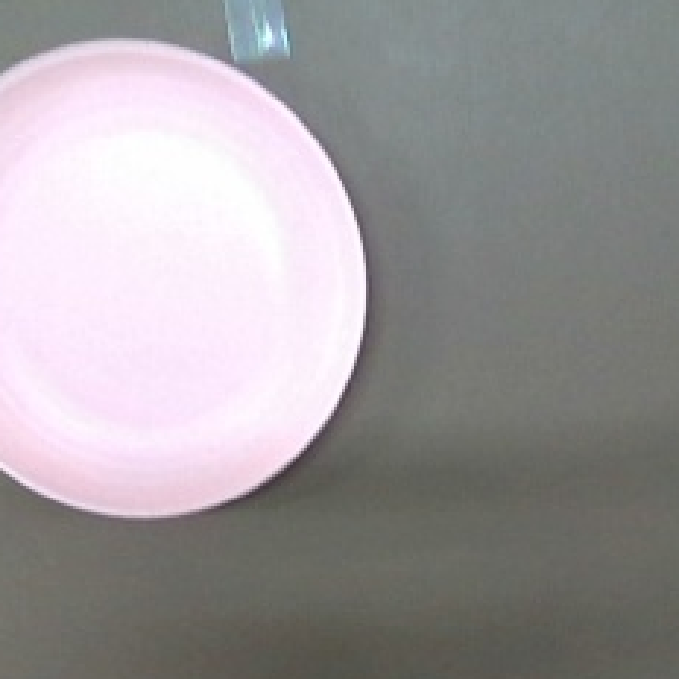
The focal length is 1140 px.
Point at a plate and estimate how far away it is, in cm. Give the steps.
Position in the image: (139, 279)
Edges: (133, 42), (133, 516)
Apparent size = 516 - 42 = 474 px
True size ≈ 19.9 cm
Distance = focal length · true size / apparent size = 1140 · 19.9 / 474 = 47.9 cm
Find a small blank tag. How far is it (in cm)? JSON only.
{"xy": [256, 4], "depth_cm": 47.2}
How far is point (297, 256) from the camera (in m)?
0.486
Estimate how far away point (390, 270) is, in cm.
49.6
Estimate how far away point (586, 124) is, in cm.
47.9
